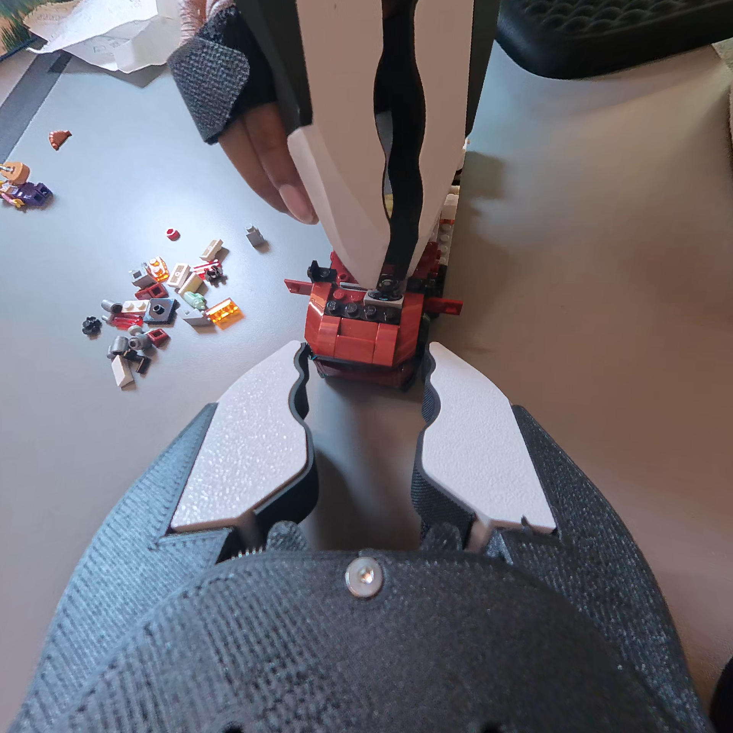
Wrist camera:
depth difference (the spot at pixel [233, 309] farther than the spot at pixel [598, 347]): 2.9 centimetres.
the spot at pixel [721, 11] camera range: 20.9 centimetres.
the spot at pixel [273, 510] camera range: 6.6 centimetres.
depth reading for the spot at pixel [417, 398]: 15.0 centimetres.
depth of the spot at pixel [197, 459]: 7.4 centimetres.
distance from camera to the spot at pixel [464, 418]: 8.7 centimetres.
